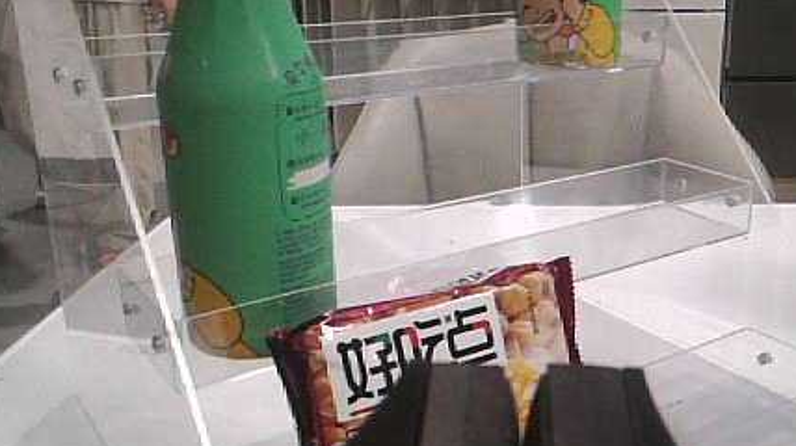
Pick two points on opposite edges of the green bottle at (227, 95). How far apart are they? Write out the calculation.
Physical size ≈ 6.4 cm
Edge pixels: (156, 103), (323, 85)
Size in pixels = √((323 - 156)² + (103 - 85)²) = 168 px
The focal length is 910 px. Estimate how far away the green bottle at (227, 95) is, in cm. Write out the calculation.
Distance = focal length · physical size / size in pixels = 910 · 6.4 / 168 = 34.7 cm
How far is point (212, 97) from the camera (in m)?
0.35
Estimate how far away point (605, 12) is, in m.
0.54
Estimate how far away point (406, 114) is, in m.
1.03
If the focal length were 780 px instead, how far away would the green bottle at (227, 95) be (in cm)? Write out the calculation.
Distance = focal length · physical size / size in pixels = 780 · 6.4 / 168 = 29.7 cm
